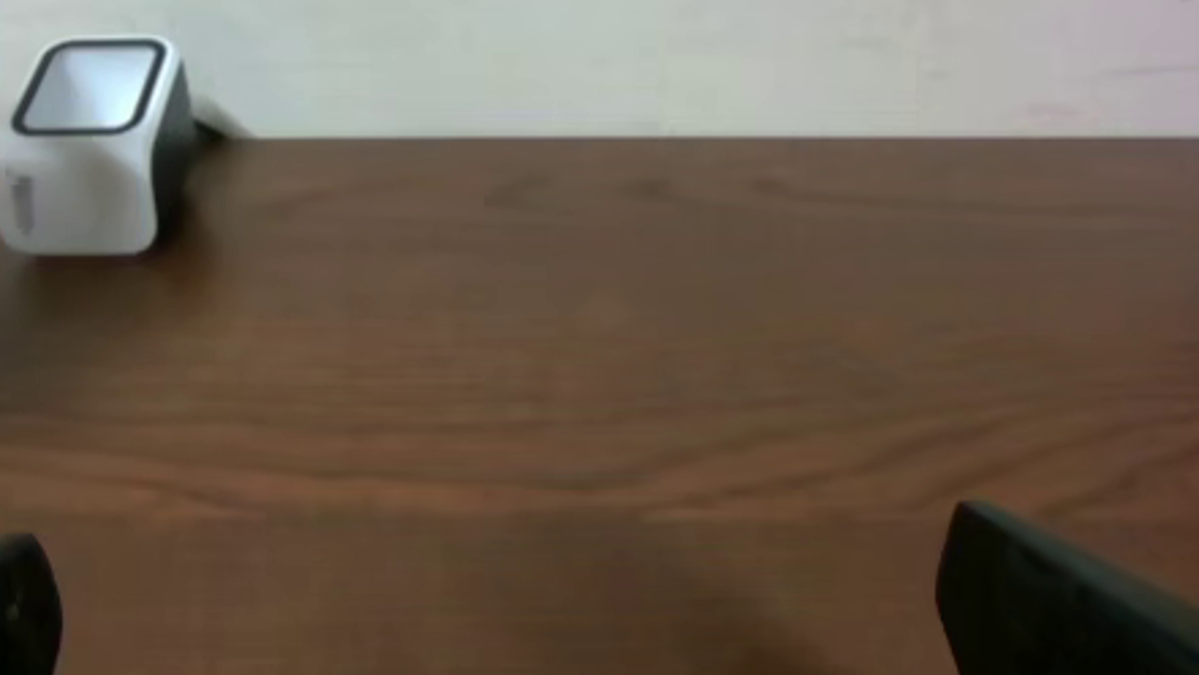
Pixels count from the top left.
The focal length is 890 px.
Lengthwise, the scanner comes in at around 13.7 centimetres.
